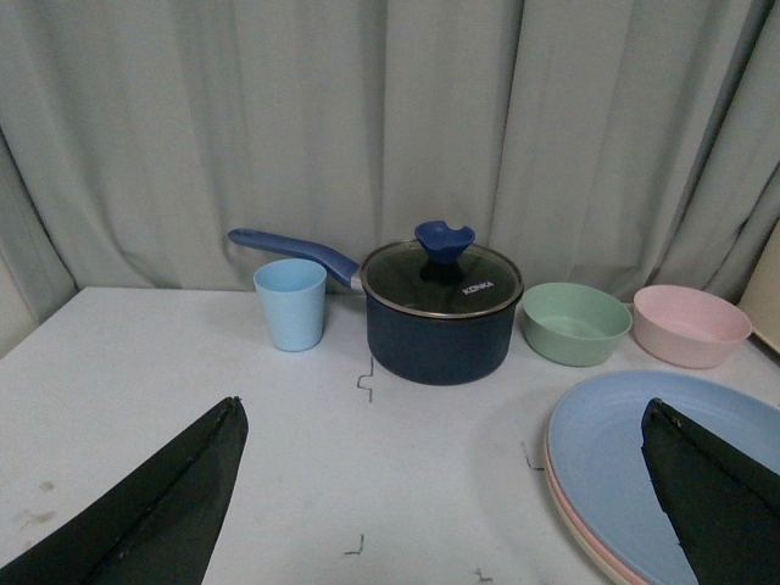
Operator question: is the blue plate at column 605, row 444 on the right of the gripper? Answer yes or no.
Yes
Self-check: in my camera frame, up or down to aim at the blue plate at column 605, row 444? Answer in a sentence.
For the fingers to point right at the blue plate at column 605, row 444, the wrist-cam view says move down.
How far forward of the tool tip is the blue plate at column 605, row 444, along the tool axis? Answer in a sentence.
Counting only the direction the gripper points, the blue plate at column 605, row 444 is ahead of the jaw tips by 22.3 centimetres.
